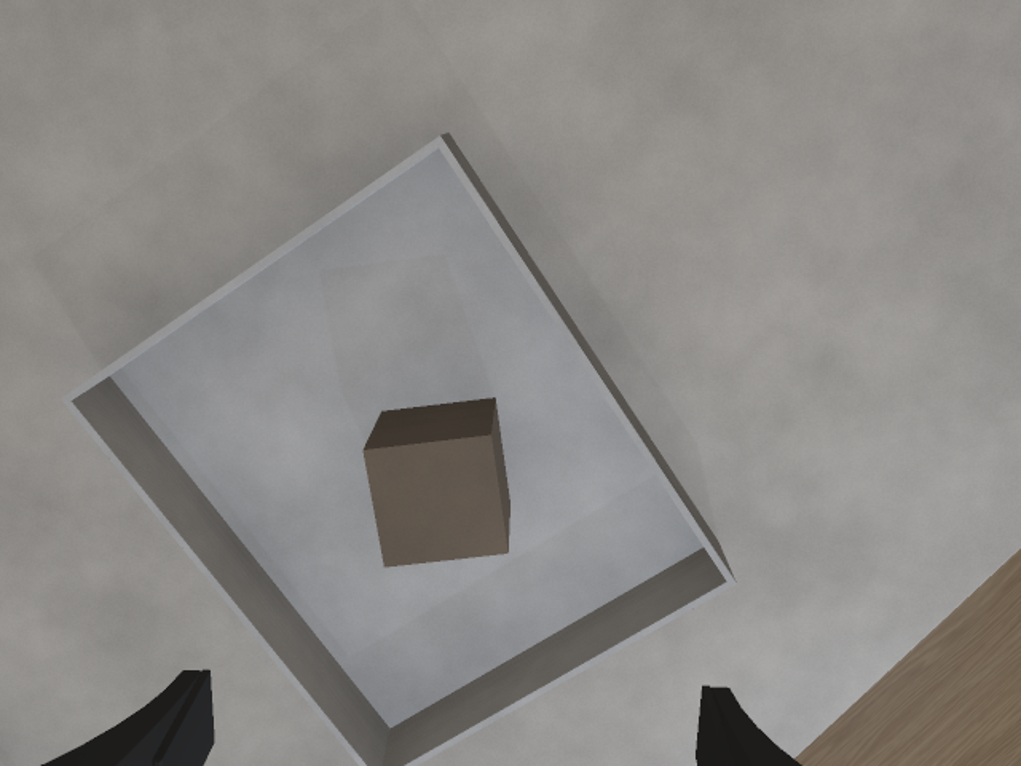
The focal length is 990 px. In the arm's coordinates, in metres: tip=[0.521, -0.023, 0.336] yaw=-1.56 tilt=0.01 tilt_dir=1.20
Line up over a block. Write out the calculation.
Block: at (439, 482)
Going straight down, the gripper lands at: (497, 364)
Offset right in the picture ≈ -0.019 m
Offset up in the picture ≈ -0.034 m
Picture right, in the arm's axes = (cos(yaw), sin(yaw)) = (cos(-1.56), sin(-1.56)) = (0.011, -1.000)
Picture up, in the arm's axes = (-sin(yaw), cos(yaw)) = (1.000, 0.011)
Move = offset right · picture right + offset up · picture up = -0.019 · (0.011, -1.000) + (-0.034) · (1.000, 0.011) = (-0.034, 0.019) m
Goal = tip + move = (0.521, -0.023) + (-0.034, 0.019) = (0.487, -0.004) m
Distance to move = √((-0.034)² + 0.019²) = 0.039 m
Lined up before the move (within 0.02 m)? 0.039 ≥ 0.02, so no
